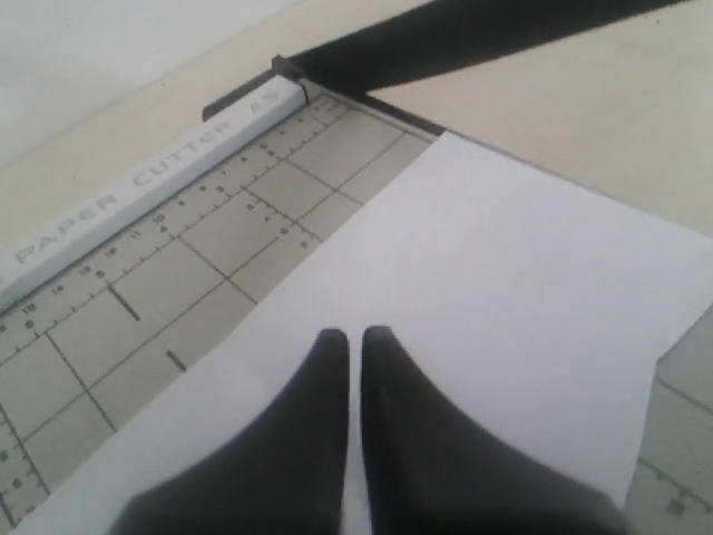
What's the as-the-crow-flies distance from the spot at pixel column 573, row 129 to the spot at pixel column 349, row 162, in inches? 4.8
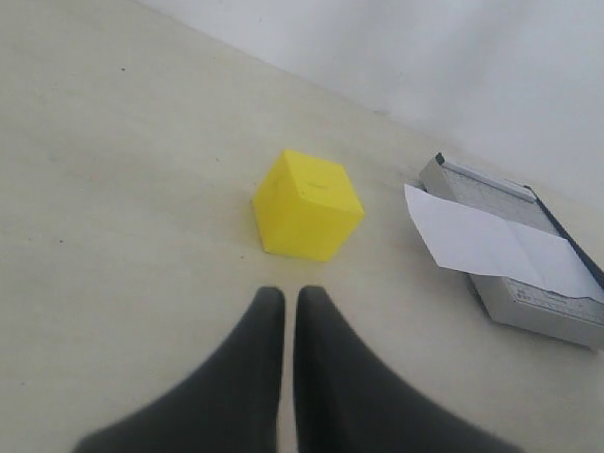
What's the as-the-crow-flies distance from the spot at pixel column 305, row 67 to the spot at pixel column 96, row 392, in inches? 20.7
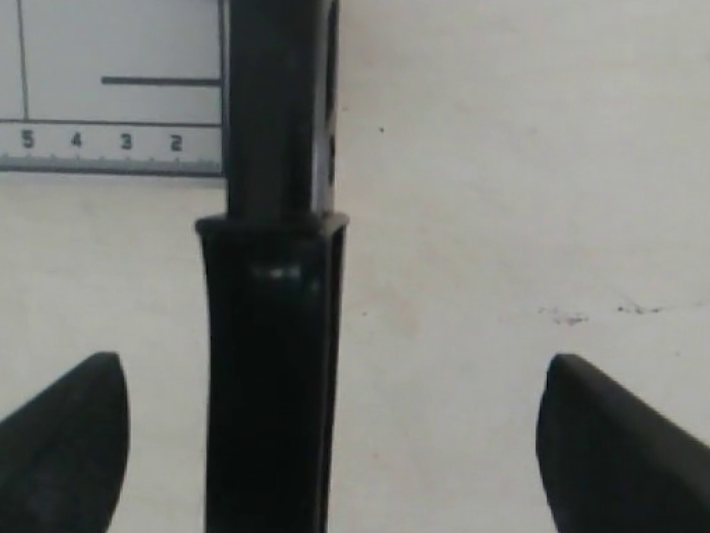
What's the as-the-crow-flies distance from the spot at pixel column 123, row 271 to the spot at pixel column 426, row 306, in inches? 3.2
